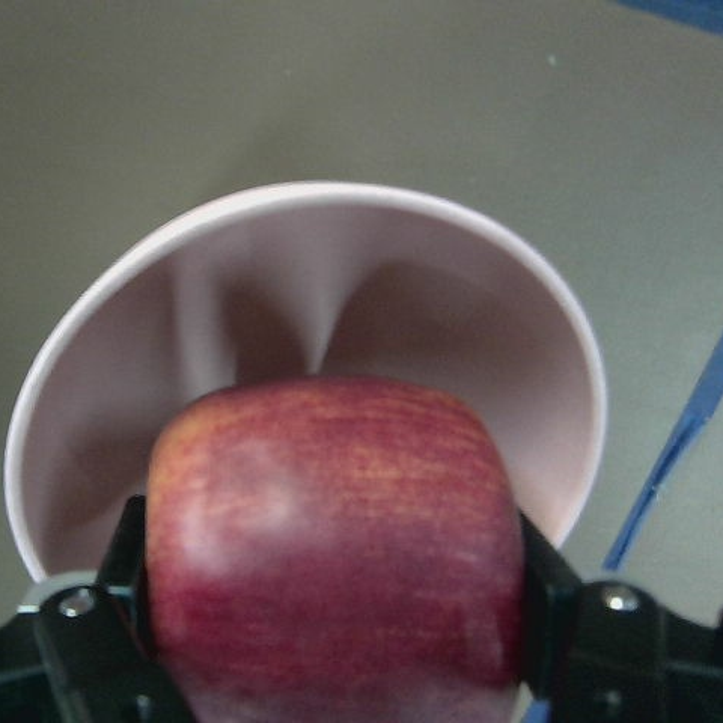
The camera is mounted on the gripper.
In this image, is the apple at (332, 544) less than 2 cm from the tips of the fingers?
No.
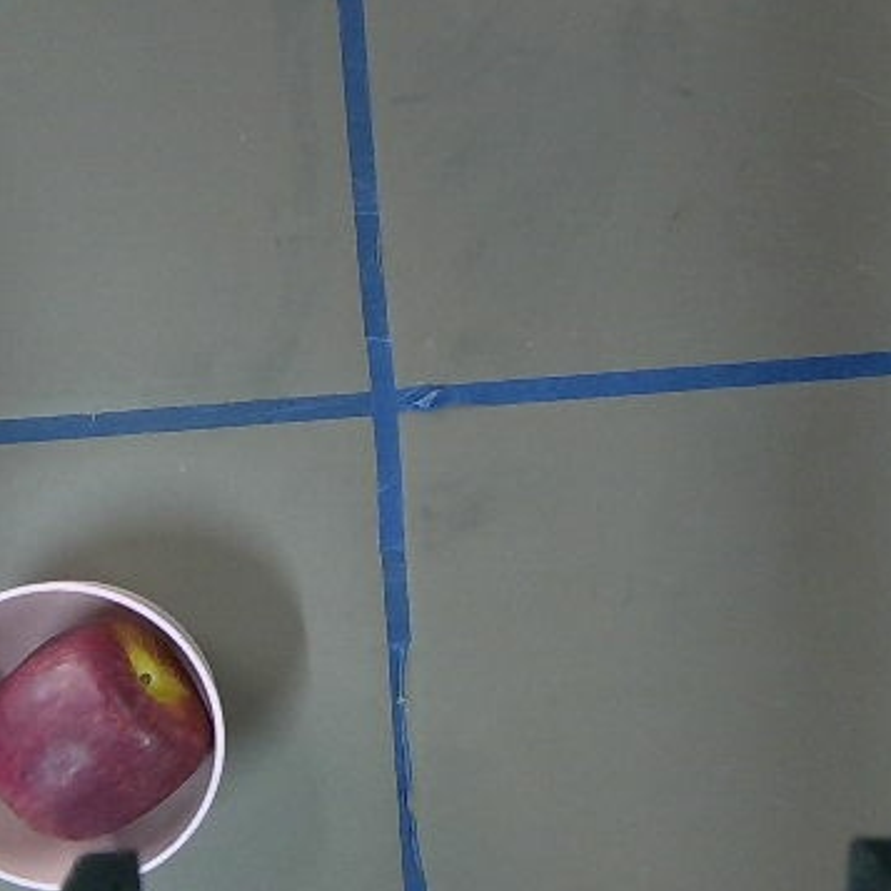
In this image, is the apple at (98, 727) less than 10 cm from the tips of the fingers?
No.
